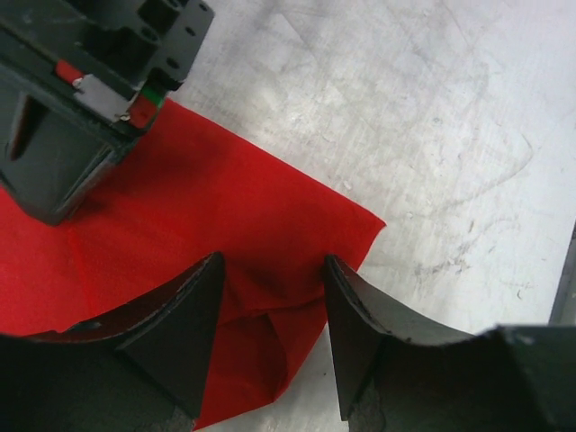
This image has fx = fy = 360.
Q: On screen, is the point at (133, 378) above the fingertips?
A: no
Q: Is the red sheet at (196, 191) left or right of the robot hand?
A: left
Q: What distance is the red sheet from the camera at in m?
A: about 0.152 m
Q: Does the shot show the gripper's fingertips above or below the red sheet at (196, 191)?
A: below
